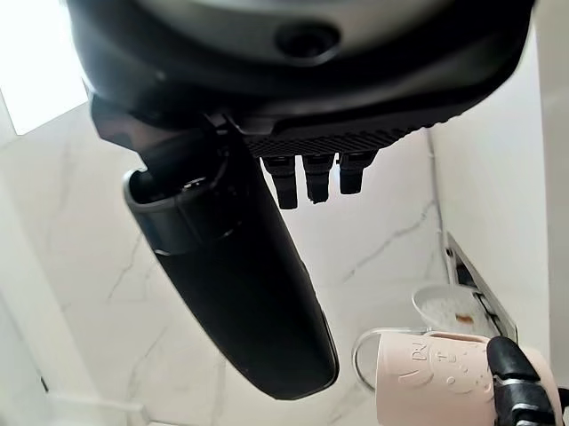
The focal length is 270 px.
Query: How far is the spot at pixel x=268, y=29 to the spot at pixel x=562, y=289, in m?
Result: 0.319m
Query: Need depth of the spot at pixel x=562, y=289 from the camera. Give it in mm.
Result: 228mm
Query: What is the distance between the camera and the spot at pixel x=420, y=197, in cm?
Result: 65.6cm
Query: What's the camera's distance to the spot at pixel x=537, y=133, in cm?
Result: 21.2cm
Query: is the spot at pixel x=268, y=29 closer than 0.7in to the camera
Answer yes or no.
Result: No
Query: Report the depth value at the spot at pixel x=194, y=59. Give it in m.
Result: 0.043m
